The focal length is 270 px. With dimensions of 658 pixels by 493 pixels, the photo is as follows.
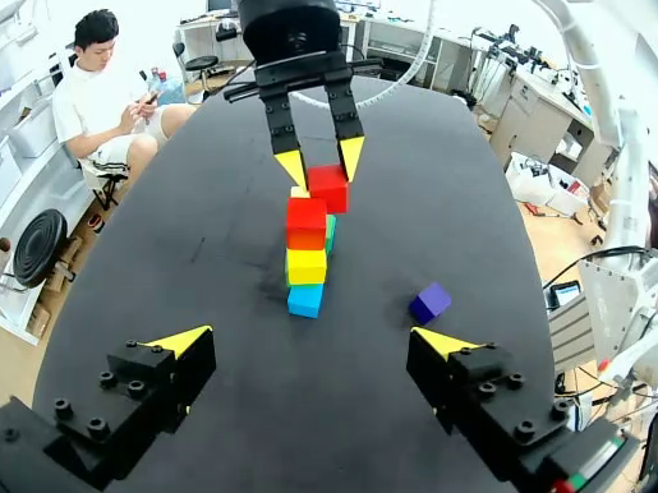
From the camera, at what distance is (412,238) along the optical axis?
350 mm

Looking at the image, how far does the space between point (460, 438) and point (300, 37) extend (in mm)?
394

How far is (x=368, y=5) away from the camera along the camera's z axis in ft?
5.917

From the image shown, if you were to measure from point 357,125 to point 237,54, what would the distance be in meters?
3.362

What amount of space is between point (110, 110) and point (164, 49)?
128.0cm

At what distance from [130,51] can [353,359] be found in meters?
2.344

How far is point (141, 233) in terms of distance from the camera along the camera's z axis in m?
0.313

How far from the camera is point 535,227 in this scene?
1493 millimetres

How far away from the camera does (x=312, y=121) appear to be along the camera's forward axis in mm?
492

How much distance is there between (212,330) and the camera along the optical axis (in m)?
0.258

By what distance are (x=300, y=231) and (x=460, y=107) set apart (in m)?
0.698

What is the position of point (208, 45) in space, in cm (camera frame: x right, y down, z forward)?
(-136.4, -234.4, 225.3)

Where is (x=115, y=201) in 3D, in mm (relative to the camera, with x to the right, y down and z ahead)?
(-1153, -234, 1109)

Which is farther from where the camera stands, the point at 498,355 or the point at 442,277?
the point at 442,277

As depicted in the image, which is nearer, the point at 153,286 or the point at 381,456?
the point at 381,456

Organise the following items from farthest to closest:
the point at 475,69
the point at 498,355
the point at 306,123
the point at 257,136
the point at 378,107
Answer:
1. the point at 475,69
2. the point at 378,107
3. the point at 306,123
4. the point at 257,136
5. the point at 498,355

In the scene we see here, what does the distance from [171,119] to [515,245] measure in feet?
3.966

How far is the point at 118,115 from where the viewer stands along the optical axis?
85.7cm

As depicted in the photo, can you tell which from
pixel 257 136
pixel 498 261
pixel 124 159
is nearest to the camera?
pixel 498 261

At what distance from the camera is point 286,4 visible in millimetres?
113

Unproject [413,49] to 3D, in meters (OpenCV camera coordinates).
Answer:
(0.944, -2.070, 2.195)

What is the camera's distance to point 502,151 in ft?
5.710

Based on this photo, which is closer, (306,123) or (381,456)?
(381,456)
